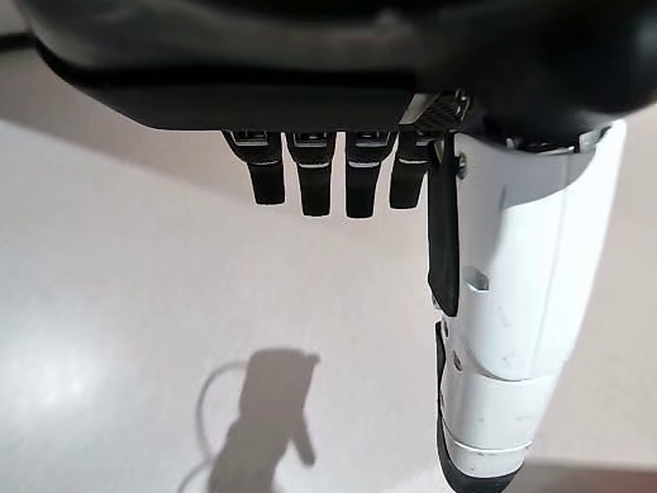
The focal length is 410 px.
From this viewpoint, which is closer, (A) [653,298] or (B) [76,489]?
(B) [76,489]

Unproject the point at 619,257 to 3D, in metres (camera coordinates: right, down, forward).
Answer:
(0.566, 0.022, 0.780)

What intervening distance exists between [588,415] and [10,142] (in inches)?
41.48

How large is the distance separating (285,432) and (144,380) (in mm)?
200

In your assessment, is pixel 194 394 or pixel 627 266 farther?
pixel 627 266

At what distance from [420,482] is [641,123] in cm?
105.4

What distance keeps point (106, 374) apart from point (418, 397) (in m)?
0.428

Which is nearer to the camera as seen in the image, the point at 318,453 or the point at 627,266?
the point at 318,453

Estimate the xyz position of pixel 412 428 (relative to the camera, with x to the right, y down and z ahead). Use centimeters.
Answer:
(11.6, 25.2, 56.9)

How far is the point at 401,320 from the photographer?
66.0 cm

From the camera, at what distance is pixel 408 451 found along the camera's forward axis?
1.811 feet

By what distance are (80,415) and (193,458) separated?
0.152m

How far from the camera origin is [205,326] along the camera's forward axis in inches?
24.20

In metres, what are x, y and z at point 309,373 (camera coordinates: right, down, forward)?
(-0.027, 0.182, 0.596)

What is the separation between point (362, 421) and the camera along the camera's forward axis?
1.860 feet

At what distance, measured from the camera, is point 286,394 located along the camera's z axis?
0.576 m

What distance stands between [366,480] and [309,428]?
95mm

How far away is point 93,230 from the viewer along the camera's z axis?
67.2 centimetres

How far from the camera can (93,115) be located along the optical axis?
0.802 m

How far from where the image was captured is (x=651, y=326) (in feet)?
2.311

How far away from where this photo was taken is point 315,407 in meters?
0.570
